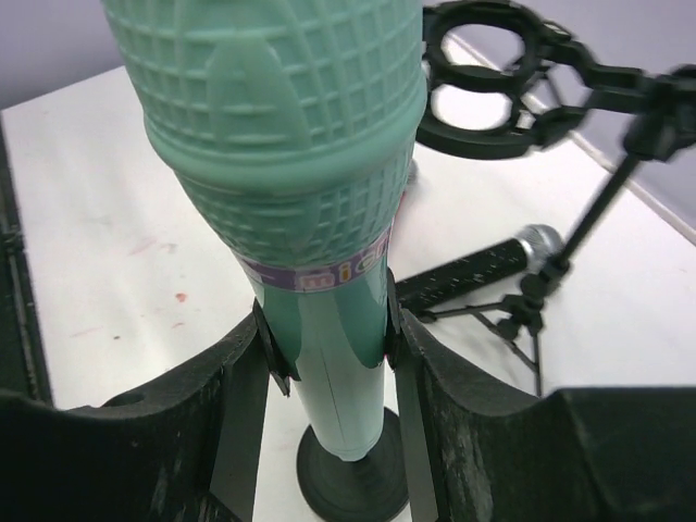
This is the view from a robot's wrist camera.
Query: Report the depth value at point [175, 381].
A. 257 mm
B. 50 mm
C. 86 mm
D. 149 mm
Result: C
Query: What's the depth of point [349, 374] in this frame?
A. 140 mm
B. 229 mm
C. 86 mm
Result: A
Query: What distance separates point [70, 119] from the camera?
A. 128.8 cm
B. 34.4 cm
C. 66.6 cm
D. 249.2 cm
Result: C
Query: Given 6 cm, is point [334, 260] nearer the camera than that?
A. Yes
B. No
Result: B
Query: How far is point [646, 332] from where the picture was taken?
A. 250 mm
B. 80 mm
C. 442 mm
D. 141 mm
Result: C
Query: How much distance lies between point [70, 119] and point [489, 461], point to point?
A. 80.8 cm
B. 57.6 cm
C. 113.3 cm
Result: A
